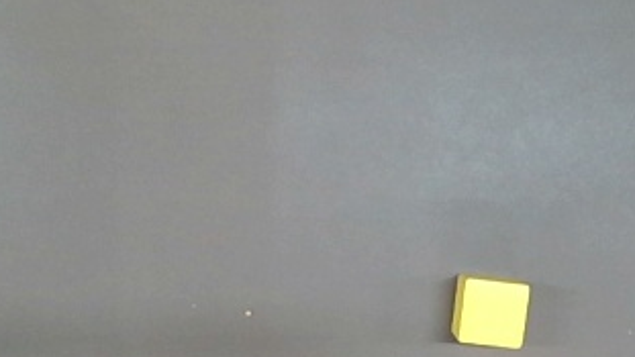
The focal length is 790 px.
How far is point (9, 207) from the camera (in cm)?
64.7
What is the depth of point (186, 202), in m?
0.64
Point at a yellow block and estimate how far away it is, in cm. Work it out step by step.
Location: (493, 307)
Edge pixels: (454, 308), (525, 316)
Size in the image = √((525 − 454)² + (316 − 308)²) = 71 px
True size ≈ 5.5 cm
Depth = focal length × true size / size in the image = 790 × 5.5 / 71 = 61.2 cm
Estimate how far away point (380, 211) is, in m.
0.64
